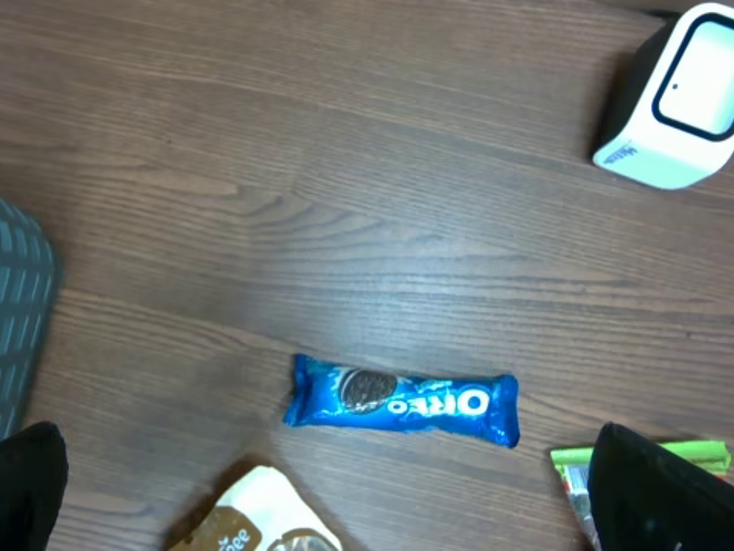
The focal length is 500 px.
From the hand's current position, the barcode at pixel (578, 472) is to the right.
